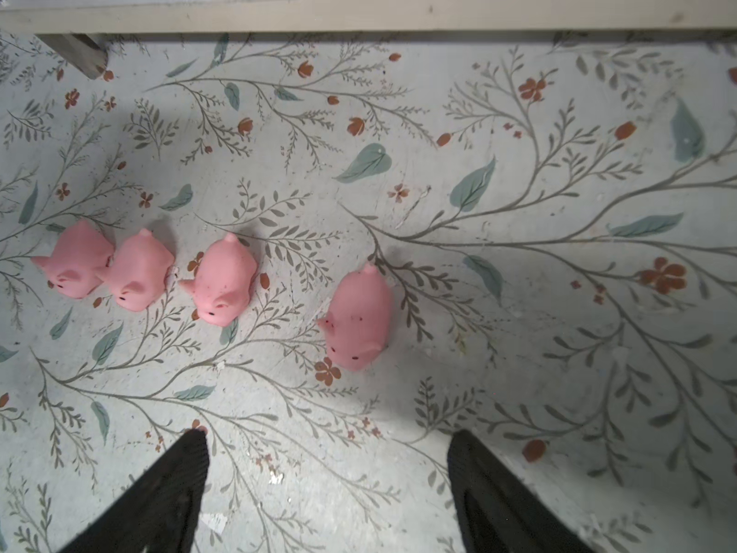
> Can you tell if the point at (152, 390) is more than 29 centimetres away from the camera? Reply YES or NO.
NO.
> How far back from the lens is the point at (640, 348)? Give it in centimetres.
15.5 centimetres.
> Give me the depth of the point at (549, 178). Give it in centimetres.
17.1 centimetres.
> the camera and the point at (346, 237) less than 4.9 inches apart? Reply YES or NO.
NO.
